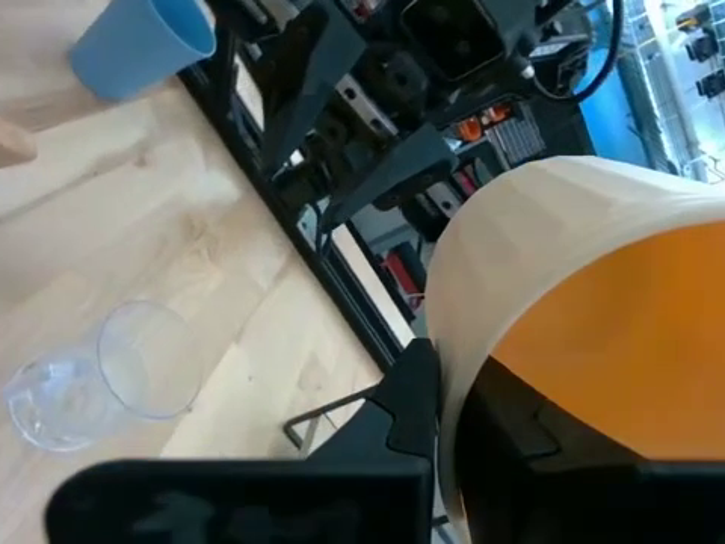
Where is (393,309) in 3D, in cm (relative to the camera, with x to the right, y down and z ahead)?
(5.6, 6.5, 86.0)

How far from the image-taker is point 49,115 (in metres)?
0.400

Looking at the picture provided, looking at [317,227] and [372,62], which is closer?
[372,62]

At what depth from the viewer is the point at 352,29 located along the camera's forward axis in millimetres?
212

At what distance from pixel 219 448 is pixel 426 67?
1.115ft

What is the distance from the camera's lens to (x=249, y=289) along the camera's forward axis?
0.539 meters

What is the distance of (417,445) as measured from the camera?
60mm

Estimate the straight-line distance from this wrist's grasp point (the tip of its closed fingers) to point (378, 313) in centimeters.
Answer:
66.1

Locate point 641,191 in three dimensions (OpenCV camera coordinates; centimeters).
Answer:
(5.1, -1.5, 8.6)

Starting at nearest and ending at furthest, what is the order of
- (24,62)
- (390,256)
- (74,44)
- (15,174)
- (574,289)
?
1. (574,289)
2. (15,174)
3. (24,62)
4. (74,44)
5. (390,256)

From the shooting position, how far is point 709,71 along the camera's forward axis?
4.006m

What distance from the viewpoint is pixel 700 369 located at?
0.462 ft

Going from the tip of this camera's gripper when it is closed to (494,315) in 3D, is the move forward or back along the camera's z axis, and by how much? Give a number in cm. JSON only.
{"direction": "back", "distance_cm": 3.0}

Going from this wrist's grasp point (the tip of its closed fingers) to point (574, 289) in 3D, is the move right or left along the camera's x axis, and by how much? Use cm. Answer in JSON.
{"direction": "right", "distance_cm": 5.2}

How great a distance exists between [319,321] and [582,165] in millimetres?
540

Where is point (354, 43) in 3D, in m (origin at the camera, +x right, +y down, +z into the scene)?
(-0.003, -0.101, 0.215)

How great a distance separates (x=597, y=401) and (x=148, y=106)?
50.9 cm

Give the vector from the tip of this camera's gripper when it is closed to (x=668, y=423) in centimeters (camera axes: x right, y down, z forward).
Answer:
(7.6, 2.7, 3.3)

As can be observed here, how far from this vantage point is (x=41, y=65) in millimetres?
412

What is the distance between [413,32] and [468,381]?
0.209m

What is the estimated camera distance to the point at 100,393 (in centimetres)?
26.3

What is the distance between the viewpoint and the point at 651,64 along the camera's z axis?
4.101 meters

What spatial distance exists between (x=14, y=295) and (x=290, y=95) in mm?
242

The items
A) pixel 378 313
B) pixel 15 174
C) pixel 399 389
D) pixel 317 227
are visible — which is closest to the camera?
pixel 399 389

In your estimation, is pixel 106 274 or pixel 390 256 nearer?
pixel 106 274

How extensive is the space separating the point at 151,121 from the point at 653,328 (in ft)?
1.635

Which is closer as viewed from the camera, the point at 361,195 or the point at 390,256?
the point at 361,195
